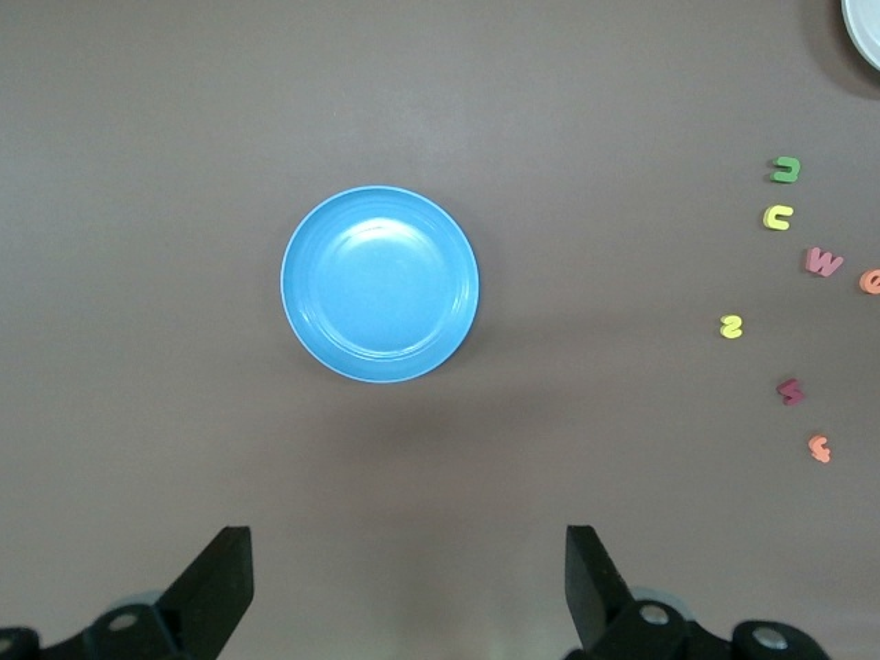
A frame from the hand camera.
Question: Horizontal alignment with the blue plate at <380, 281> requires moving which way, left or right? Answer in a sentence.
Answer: Horizontally, the blue plate at <380, 281> is offset from the gripper to the left.

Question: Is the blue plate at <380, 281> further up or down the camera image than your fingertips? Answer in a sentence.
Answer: In the camera image, the blue plate at <380, 281> appears further up.

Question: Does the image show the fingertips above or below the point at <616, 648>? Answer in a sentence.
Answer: In the image, the fingertips are above the point at <616, 648>.

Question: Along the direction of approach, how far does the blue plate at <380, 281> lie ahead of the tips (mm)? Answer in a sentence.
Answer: Measured along the approach axis, the fingertips are short of the blue plate at <380, 281> by 390 mm.

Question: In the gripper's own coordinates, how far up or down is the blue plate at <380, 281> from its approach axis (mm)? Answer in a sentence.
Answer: The up/down move of the end effector in its own frame that lines it up with the blue plate at <380, 281> is 84 mm up.

